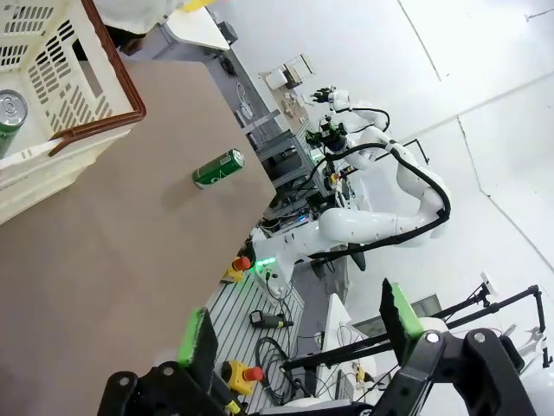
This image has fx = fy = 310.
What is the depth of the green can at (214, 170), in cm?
78.3
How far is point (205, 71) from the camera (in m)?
1.09
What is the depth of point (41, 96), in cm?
38.6
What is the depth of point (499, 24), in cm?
316.9
